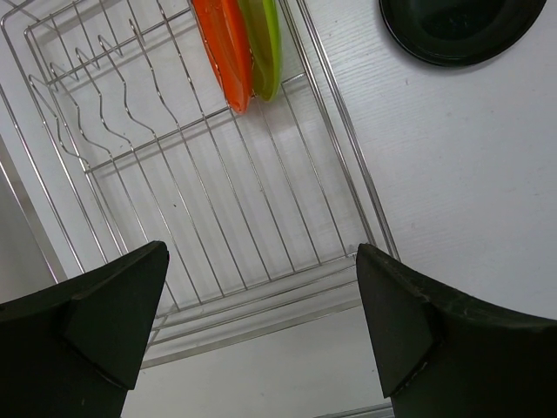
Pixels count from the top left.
Which side edge of the image, left or right, would the black plate at x=446, y=32 reach if pushed sideways along the longest route out?
Answer: left
If this photo were rotated 90 degrees clockwise, would the black plate at x=446, y=32 end up nearer the bottom or top?
Answer: bottom
